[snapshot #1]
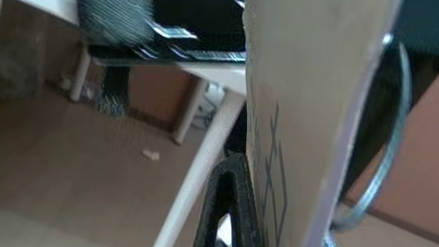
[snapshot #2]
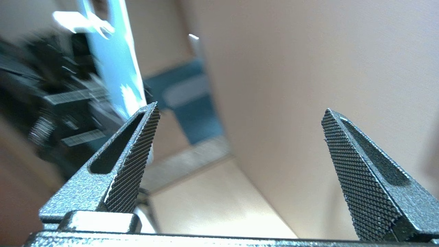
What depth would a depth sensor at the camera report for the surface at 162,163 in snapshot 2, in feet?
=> ~5.0 ft.
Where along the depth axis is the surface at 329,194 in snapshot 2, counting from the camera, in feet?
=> ~1.8 ft.
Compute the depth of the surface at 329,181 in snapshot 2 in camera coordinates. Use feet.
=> ~1.8 ft.
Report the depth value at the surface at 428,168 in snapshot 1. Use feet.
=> ~7.6 ft.
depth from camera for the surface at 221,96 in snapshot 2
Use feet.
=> ~3.3 ft.
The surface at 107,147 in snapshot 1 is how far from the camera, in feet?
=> ~6.4 ft.
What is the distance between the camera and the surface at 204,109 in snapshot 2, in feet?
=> ~6.2 ft.
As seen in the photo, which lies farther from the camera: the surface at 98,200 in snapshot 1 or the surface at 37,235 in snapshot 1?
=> The surface at 98,200 in snapshot 1.
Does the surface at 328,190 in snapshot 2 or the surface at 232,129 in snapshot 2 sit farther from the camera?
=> The surface at 232,129 in snapshot 2.
